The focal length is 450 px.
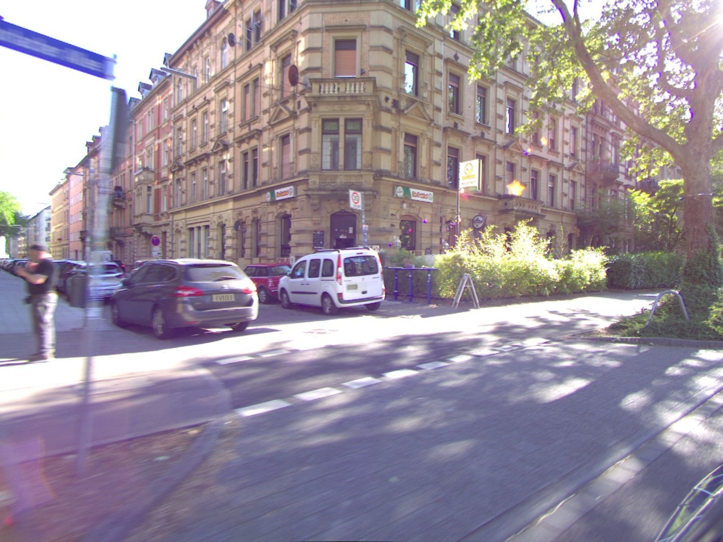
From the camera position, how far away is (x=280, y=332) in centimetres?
836

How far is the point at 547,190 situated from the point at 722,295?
21398mm

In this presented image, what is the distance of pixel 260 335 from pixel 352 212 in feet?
42.9

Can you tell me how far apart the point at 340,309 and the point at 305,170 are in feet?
27.5

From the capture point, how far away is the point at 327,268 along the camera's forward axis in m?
13.0

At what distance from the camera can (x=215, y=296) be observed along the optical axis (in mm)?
7972

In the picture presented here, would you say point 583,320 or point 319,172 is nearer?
point 583,320

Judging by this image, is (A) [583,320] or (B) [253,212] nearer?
(A) [583,320]

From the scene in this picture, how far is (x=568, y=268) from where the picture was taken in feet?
64.4

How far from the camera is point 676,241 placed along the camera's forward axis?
2999 centimetres

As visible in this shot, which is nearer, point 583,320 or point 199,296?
point 199,296

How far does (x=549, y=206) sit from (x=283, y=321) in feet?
81.6

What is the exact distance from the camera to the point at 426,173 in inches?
880

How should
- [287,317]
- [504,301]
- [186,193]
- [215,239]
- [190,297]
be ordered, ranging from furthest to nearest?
[186,193] > [215,239] > [504,301] > [287,317] > [190,297]

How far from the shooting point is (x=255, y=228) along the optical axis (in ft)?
81.8

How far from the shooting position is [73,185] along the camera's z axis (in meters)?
70.4

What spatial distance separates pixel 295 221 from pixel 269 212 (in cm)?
264

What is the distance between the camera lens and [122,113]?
9.89ft

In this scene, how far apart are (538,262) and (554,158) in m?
15.8

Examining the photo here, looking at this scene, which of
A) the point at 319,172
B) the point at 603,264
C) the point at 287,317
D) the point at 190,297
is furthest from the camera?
the point at 603,264

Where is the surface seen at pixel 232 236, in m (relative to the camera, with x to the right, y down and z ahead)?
(-7.72, -1.97, 26.38)

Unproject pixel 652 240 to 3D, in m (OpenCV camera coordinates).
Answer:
(19.10, -1.97, 30.08)

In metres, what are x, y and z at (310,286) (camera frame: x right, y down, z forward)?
(-1.55, 0.46, 13.46)
